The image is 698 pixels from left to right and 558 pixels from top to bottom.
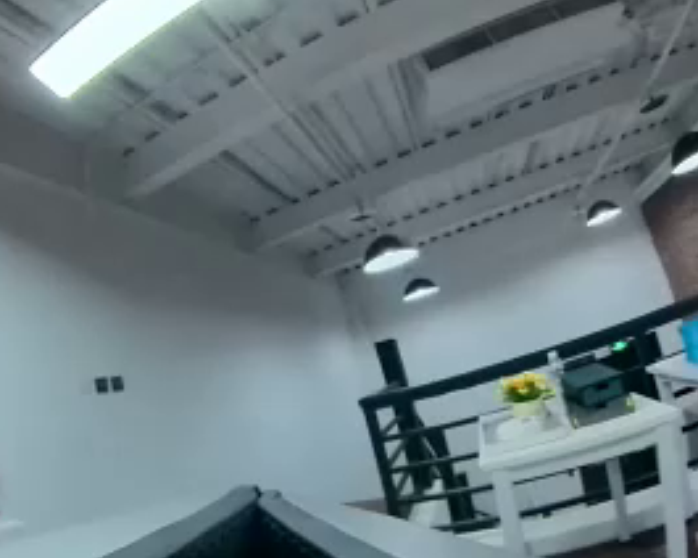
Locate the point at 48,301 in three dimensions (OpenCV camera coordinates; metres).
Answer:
(-2.148, 0.155, 2.350)

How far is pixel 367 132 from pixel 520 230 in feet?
11.841

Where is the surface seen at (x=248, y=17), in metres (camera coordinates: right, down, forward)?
(-0.683, -2.041, 2.709)

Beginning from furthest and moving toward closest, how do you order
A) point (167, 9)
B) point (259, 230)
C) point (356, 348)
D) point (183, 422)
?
1. point (356, 348)
2. point (259, 230)
3. point (183, 422)
4. point (167, 9)

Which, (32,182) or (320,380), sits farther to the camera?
(320,380)

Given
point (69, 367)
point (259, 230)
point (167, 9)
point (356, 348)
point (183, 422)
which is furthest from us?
point (356, 348)

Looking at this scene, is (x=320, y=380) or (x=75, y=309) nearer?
(x=75, y=309)

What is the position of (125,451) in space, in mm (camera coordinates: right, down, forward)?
(-1640, 1326, 2532)

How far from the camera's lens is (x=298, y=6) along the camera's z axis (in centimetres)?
280.4

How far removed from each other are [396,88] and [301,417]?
409.5cm

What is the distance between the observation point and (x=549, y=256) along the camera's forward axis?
6646mm

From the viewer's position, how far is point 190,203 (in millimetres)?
4411

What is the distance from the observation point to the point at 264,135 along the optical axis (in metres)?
4.051

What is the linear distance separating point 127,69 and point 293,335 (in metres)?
4.051

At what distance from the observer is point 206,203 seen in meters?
4.717

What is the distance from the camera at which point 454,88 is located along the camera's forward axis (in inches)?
152.58

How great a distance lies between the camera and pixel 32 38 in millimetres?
1961

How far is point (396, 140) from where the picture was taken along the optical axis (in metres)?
4.917

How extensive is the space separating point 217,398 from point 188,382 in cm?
41.1

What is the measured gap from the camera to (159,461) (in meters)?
2.792

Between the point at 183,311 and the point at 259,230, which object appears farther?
the point at 259,230

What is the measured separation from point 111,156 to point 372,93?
2716 millimetres

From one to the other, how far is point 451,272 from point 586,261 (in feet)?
7.371
